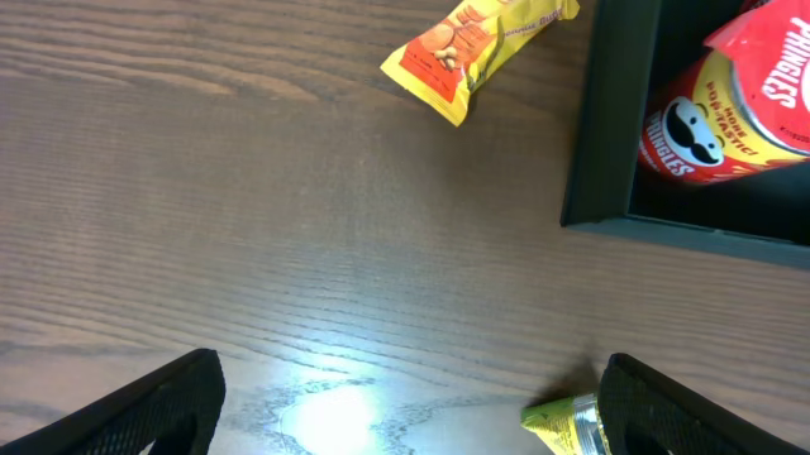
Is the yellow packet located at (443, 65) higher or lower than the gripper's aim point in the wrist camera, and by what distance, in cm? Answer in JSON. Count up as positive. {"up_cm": 5.2}
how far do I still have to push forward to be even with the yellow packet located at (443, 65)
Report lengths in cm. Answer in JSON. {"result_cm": 19.8}
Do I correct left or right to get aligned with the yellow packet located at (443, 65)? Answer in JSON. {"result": "right"}
